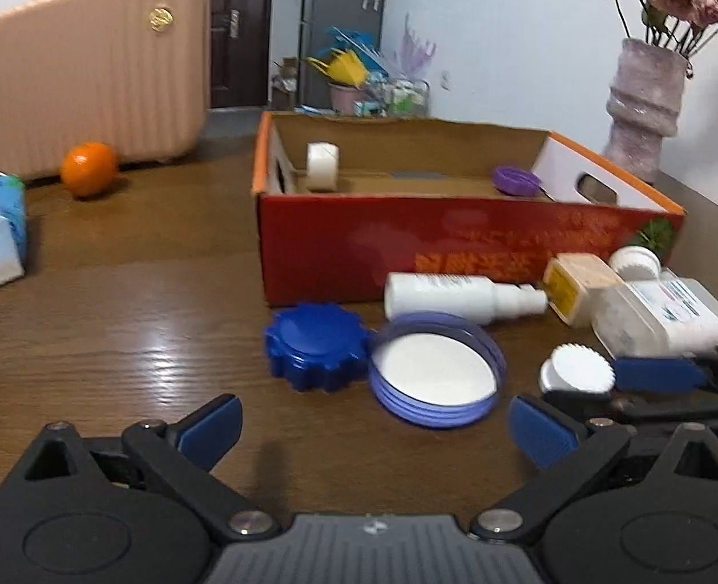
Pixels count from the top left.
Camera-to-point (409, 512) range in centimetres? 14.5 cm
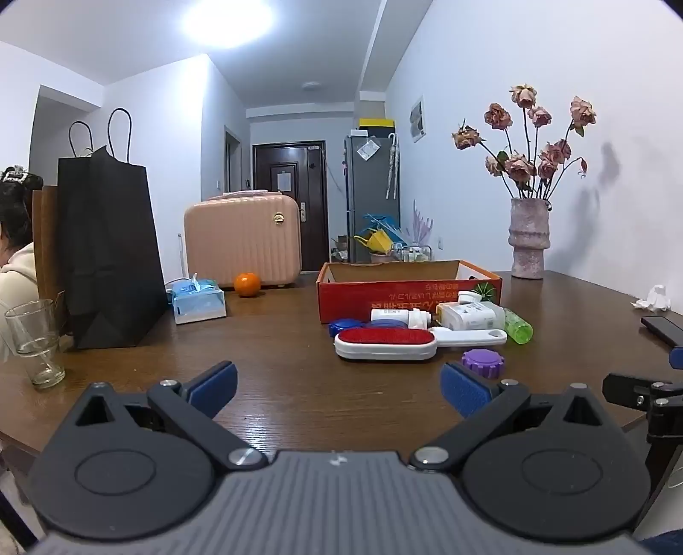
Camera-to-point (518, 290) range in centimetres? 69.6 cm
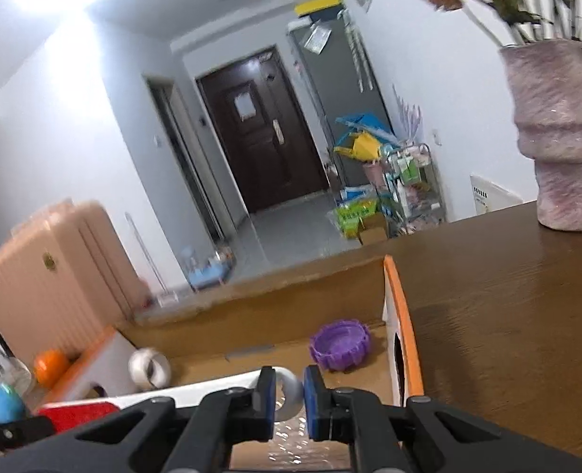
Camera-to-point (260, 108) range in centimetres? 433.3 cm
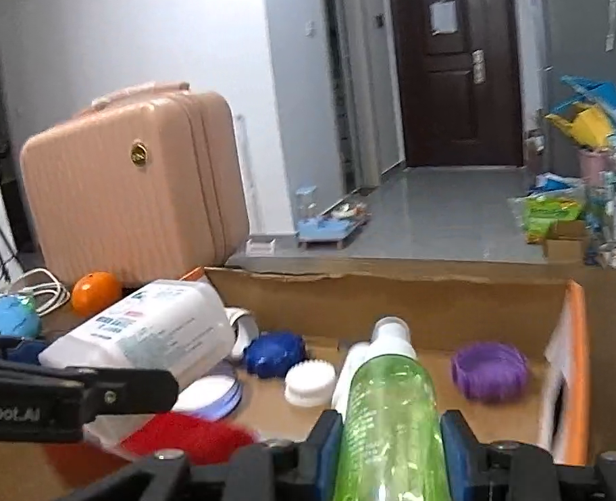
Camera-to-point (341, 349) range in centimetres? 40.4 cm
